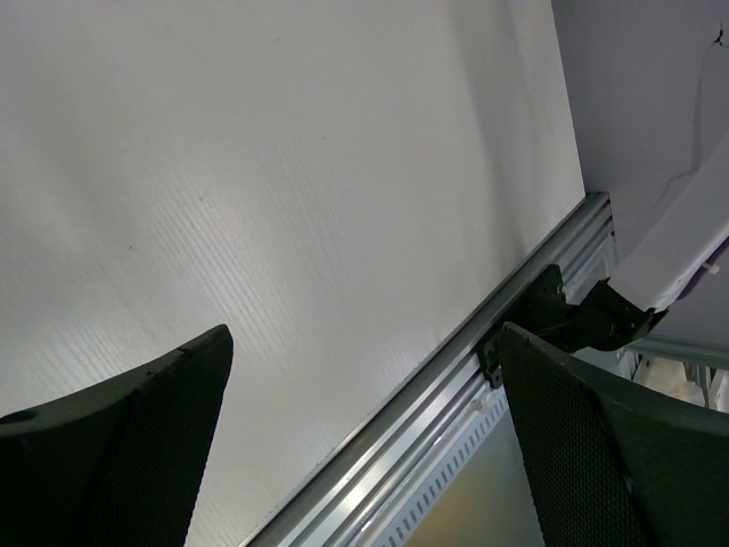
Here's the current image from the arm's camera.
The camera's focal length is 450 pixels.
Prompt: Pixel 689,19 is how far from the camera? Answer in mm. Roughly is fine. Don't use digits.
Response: five hundred fifty-two millimetres

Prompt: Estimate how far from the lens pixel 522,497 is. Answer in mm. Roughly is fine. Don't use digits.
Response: six hundred twenty-six millimetres

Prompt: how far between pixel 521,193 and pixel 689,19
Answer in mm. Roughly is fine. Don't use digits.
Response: two hundred ninety-six millimetres

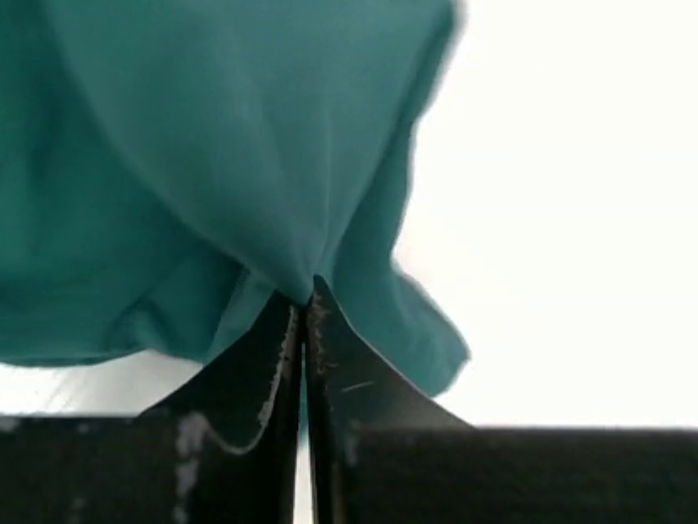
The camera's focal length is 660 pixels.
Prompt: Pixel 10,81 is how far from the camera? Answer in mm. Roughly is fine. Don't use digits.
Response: two hundred five millimetres

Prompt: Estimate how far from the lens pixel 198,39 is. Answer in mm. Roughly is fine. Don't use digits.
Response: one hundred eighty-six millimetres

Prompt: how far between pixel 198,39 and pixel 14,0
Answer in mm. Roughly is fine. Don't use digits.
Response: sixty-five millimetres

